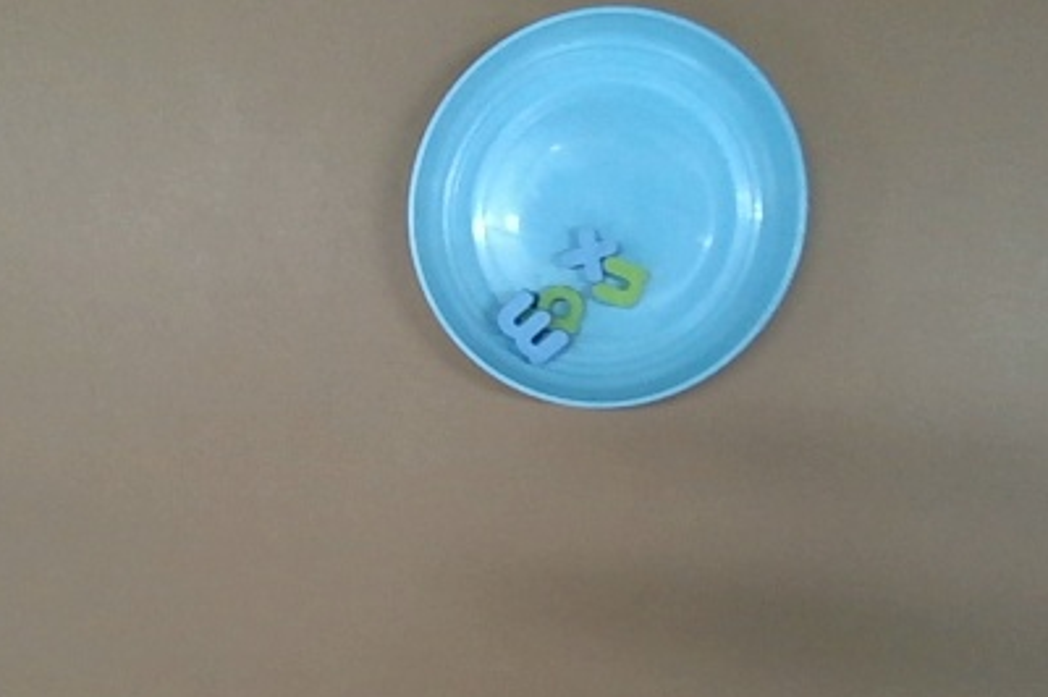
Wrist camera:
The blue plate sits 533 mm from the camera.
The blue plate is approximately 198 mm in width.
